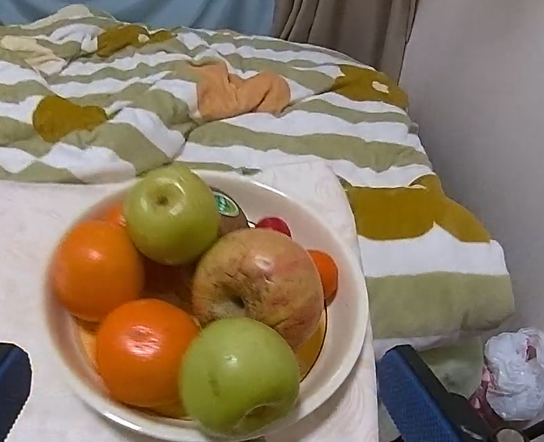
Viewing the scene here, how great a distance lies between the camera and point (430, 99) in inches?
42.86

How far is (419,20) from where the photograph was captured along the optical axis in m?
1.117

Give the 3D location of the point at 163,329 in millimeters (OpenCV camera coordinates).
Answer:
(-52, 53, 192)

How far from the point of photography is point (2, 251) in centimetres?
26.3

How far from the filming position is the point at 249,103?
841mm

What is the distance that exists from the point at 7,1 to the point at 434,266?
1.639m

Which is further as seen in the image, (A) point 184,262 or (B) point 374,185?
(B) point 374,185

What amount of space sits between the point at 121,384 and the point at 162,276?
7.2 centimetres

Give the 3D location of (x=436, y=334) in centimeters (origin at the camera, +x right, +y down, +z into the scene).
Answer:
(20.3, 13.3, 46.5)

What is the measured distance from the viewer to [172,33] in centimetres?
106.4

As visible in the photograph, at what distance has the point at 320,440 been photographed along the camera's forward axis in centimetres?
20.8

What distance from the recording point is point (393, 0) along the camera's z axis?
3.803ft

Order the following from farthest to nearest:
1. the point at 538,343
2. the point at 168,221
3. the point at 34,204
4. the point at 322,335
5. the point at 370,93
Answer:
the point at 370,93, the point at 538,343, the point at 34,204, the point at 322,335, the point at 168,221

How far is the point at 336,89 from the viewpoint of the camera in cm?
96.5

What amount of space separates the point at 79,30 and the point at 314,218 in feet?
3.413

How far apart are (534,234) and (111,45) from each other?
3.571 feet

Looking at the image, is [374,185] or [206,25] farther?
[206,25]

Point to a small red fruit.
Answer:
[274,225]

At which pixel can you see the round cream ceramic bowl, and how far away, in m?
(351, 285), 0.258 m
